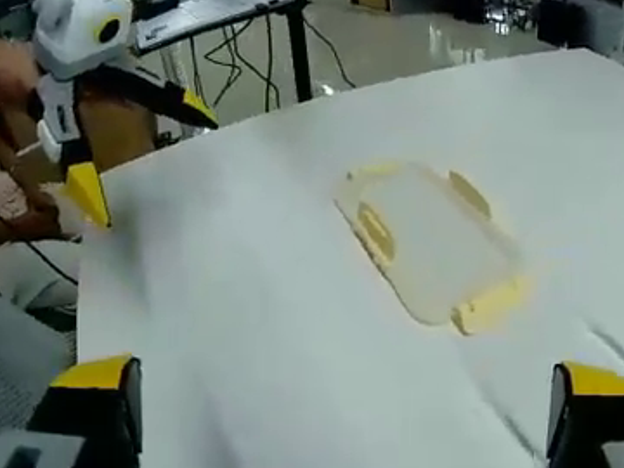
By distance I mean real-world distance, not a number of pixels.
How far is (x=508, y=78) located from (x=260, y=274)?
0.559 meters

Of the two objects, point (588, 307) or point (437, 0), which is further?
point (437, 0)

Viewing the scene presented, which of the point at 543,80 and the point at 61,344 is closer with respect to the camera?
the point at 61,344

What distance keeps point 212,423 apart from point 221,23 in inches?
21.12

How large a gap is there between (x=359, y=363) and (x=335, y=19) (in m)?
4.658

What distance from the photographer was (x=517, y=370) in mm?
206

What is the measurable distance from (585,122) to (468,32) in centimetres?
376.4

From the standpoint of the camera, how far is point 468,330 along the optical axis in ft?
0.764

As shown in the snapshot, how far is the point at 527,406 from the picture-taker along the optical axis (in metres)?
0.186

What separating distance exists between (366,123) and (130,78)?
29.7 centimetres

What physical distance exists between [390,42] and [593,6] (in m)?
2.233

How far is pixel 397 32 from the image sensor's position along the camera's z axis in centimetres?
339.1

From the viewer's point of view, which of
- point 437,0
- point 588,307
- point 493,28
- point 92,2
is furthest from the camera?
point 437,0

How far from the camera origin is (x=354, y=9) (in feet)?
14.270

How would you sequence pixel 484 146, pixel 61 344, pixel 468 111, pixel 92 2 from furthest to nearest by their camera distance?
pixel 468 111 > pixel 484 146 > pixel 61 344 > pixel 92 2

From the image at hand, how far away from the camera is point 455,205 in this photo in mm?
327

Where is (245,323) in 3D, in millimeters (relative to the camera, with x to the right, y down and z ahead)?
(-50, 67, 264)

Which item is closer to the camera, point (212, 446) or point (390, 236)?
point (212, 446)

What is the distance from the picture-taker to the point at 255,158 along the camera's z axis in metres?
0.426

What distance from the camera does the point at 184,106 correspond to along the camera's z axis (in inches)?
12.24

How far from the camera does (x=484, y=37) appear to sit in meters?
3.146

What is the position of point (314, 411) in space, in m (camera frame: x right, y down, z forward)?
(0.000, 0.112, 0.210)

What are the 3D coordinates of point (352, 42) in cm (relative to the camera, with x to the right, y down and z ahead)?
(37.8, -186.2, 320.1)
